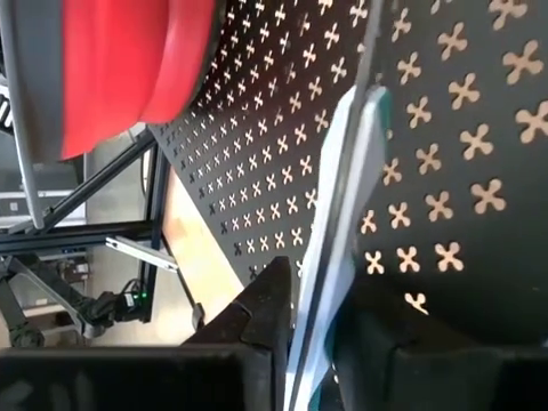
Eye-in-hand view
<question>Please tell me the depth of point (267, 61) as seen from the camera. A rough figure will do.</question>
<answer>5 in</answer>
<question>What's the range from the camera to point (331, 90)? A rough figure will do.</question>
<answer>4 in</answer>
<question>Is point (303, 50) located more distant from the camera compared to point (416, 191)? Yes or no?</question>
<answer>yes</answer>
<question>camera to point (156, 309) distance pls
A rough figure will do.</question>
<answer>34 in</answer>
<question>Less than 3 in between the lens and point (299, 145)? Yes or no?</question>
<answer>no</answer>
